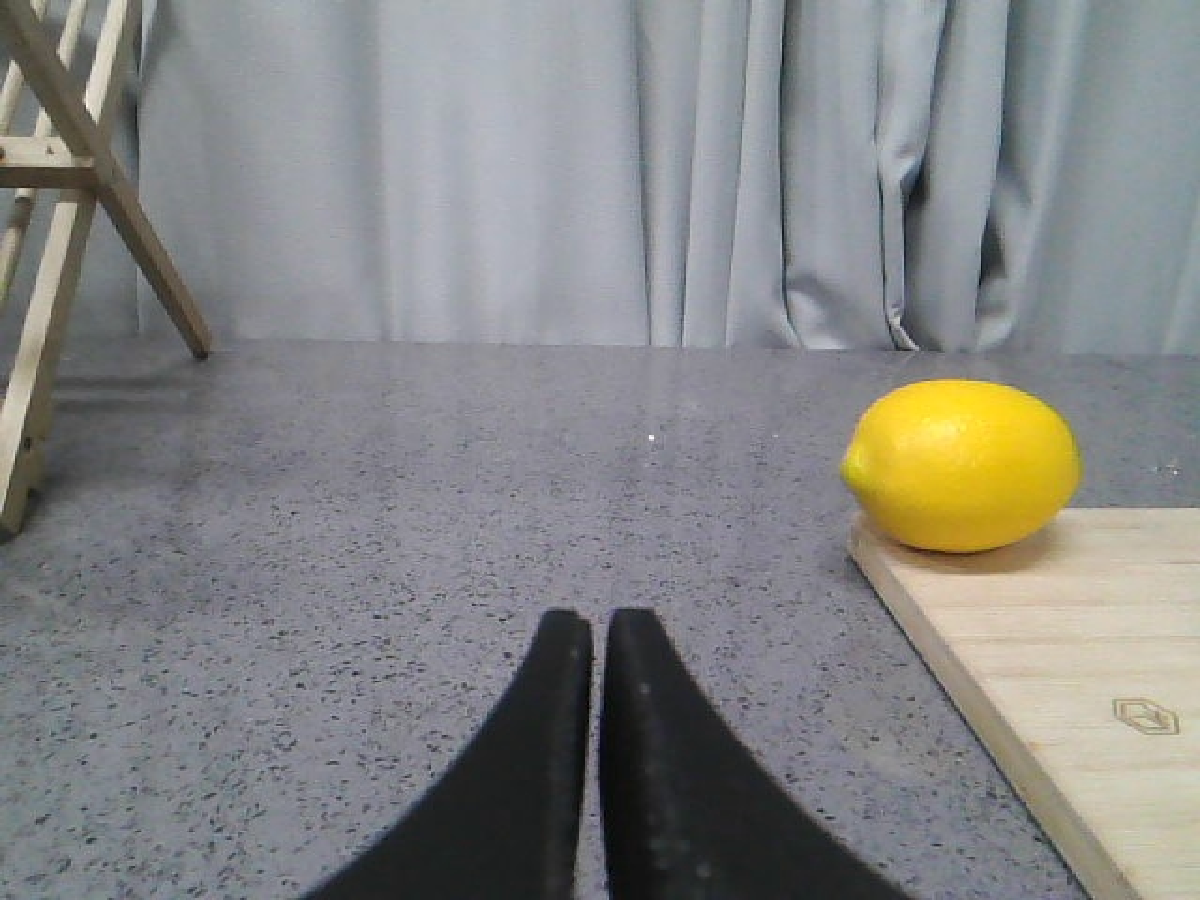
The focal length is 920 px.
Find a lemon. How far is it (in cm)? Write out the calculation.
Pixel: (957, 464)
Edges: (840, 465), (1080, 465)
Size in pixels = 1080 − 840 = 240 px
Real size ≈ 8.5 cm
Depth = focal length × real size ÷ size in pixels = 920 × 8.5 ÷ 240 = 32.6 cm
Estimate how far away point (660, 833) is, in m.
0.07
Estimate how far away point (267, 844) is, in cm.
23.2
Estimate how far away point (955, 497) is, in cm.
32.1
